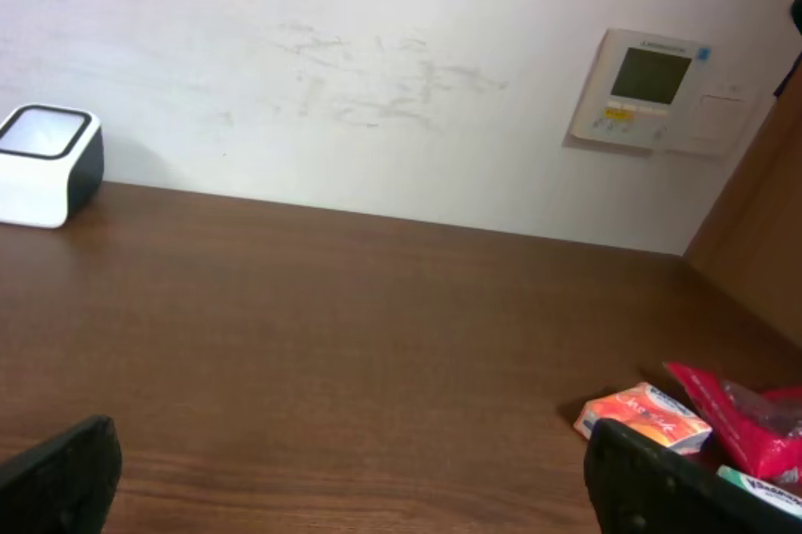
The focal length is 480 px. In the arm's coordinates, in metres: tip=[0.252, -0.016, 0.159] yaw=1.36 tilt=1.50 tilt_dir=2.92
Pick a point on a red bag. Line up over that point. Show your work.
Red bag: at (773, 427)
Going straight down, the gripper lands: below the picture
Offset right in the picture ≈ 0.315 m
Offset up in the picture ≈ 0.171 m
Picture right, in the arm's axes = (cos(yaw), sin(yaw)) = (cos(1.36), sin(1.36)) = (0.209, 0.978)
Picture up, in the arm's axes = (-sin(yaw), cos(yaw)) = (-0.978, 0.209)
Move = offset right × picture right + offset up × picture up = 0.315 × (0.209, 0.978) + 0.171 × (-0.978, 0.209) = (-0.101, 0.344) m
Target = tip + move = (0.252, -0.016) + (-0.101, 0.344) = (0.151, 0.328) m
Distance to move = √((-0.101)² + 0.344²) = 0.359 m
Lined up to begin with (within 0.02 m)? 0.359 ≥ 0.02, so no
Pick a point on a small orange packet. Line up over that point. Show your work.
Small orange packet: at (654, 414)
Going straight down, the gripper lands: below the picture
Offset right in the picture ≈ 0.241 m
Offset up in the picture ≈ 0.182 m
Picture right, in the arm's axes = (cos(yaw), sin(yaw)) = (cos(1.36), sin(1.36)) = (0.209, 0.978)
Picture up, in the arm's axes = (-sin(yaw), cos(yaw)) = (-0.978, 0.209)
Move = offset right × picture right + offset up × picture up = 0.241 × (0.209, 0.978) + 0.182 × (-0.978, 0.209) = (-0.128, 0.274) m
Target = tip + move = (0.252, -0.016) + (-0.128, 0.274) = (0.124, 0.258) m
Distance to move = √((-0.128)² + 0.274²) = 0.302 m
Lined up to begin with (within 0.02 m)? 0.302 ≥ 0.02, so no
